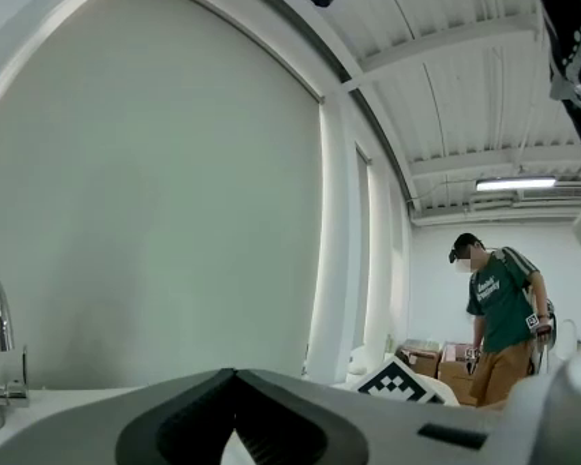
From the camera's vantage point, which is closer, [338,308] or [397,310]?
[338,308]

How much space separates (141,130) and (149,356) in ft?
2.310

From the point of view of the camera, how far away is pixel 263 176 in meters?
0.940

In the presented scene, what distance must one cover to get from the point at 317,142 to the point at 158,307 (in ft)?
4.504

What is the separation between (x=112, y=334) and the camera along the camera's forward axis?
36.4 cm

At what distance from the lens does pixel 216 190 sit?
71.6cm

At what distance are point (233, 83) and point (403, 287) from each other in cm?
271.9

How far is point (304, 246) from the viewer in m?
1.150

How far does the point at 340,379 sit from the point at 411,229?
10.451 feet

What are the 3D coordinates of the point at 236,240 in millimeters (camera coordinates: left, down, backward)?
(203, 28, -769)

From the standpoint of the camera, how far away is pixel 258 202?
892mm

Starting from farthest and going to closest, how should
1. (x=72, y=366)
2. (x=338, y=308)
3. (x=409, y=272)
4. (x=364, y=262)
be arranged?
(x=409, y=272)
(x=364, y=262)
(x=338, y=308)
(x=72, y=366)

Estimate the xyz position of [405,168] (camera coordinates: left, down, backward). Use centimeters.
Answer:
(-144.7, -81.8, -256.3)

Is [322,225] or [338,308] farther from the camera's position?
[322,225]

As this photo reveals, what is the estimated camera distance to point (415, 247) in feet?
11.366

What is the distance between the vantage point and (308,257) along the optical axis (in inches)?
46.31

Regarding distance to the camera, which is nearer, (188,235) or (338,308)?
(188,235)

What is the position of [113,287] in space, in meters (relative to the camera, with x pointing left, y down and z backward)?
(0.455, 0.129, -0.395)

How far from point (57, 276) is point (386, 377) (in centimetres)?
65.8

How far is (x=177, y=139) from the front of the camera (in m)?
0.611

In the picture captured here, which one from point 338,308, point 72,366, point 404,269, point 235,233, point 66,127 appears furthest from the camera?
point 404,269

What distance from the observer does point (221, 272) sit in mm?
693

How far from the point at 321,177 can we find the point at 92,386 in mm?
1523
